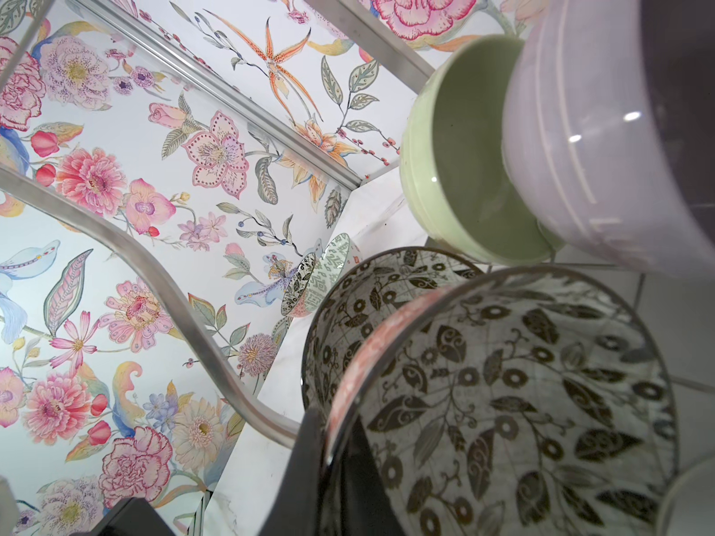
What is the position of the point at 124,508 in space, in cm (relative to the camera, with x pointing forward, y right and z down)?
(17.7, -14.4, 13.9)

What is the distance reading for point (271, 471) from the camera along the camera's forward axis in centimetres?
42.8

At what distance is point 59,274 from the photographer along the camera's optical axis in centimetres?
52.0

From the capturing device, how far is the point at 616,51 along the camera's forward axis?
0.256ft

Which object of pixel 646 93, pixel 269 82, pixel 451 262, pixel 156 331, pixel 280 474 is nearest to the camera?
pixel 646 93

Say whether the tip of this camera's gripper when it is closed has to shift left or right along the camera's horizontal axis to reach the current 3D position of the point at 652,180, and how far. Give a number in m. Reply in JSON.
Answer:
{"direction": "right", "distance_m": 0.084}

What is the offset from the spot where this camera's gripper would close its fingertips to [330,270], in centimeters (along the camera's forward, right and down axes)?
(39.3, -3.6, -4.4)

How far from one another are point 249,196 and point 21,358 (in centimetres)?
51.4

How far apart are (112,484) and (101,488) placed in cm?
1.8

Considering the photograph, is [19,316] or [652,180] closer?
[652,180]

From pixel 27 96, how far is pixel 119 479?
2.356 feet

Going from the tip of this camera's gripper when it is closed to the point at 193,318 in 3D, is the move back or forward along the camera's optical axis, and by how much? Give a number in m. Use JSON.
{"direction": "forward", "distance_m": 0.067}

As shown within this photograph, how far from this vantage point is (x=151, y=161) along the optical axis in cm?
57.8

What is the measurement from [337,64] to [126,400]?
0.716m

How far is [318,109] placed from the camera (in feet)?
1.875

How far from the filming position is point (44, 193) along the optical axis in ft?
0.424

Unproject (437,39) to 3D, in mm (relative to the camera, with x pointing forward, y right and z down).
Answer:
(363, 95, -260)

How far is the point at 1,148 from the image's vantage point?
0.473 metres

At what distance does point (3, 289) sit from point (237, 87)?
574mm

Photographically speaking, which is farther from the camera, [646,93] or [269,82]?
[269,82]

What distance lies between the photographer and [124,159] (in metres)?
0.557

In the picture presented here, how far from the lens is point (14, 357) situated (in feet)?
1.624

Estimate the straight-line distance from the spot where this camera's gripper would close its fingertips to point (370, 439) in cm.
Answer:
1.5

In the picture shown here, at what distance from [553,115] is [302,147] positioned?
66.6cm

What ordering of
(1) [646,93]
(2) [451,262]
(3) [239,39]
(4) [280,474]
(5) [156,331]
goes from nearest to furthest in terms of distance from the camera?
1. (1) [646,93]
2. (2) [451,262]
3. (4) [280,474]
4. (3) [239,39]
5. (5) [156,331]

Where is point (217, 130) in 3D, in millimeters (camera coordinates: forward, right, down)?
(632, -316, -291)

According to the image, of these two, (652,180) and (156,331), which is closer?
(652,180)
